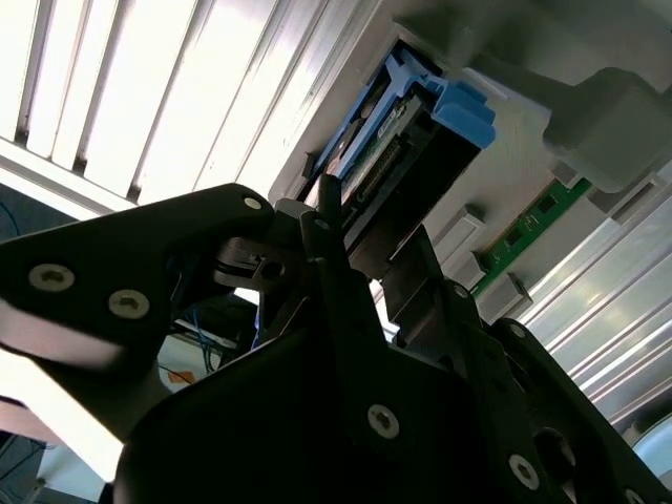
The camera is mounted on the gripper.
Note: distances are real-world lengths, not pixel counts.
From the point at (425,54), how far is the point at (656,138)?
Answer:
The distance is about 5.6 inches.
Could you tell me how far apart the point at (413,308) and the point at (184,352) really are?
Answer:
I get 52.9 inches.
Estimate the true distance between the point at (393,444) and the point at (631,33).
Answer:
10.6 inches or so.
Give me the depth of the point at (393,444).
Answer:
It's 2.5 inches away.
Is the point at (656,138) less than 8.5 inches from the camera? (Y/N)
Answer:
Y.
